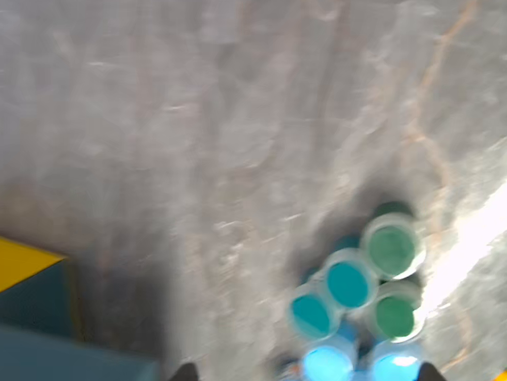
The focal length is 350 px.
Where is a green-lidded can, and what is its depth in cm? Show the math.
Location: (392, 244)
Edges: (365, 257), (420, 235)
Span in the image = √((420 - 365)² + (257 - 235)²) = 59 px
True span ≈ 3.2 cm
Depth = focal length · true span / span in the image = 350 · 3.2 / 59 = 19.0 cm
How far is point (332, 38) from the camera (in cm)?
20.4
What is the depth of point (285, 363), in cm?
27.9
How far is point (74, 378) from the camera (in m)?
0.202
